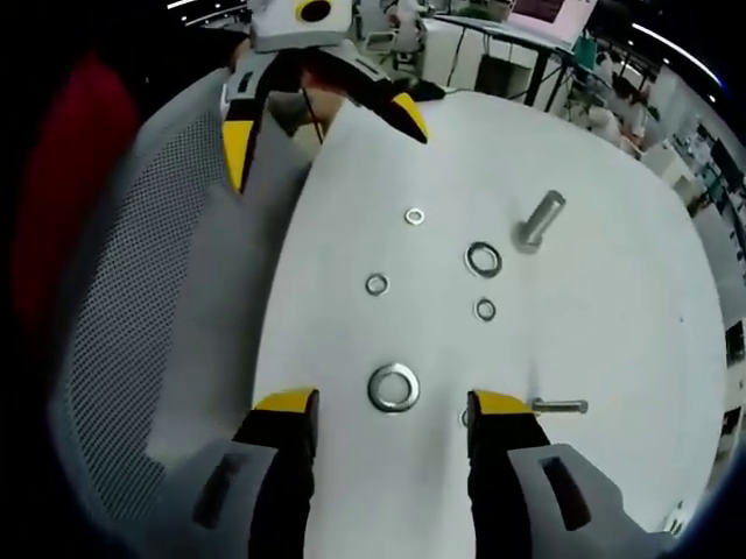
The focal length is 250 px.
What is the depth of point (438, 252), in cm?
20.6
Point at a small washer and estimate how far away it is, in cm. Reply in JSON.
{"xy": [402, 372], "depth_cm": 16.7}
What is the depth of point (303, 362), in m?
0.171
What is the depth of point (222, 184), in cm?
17.2
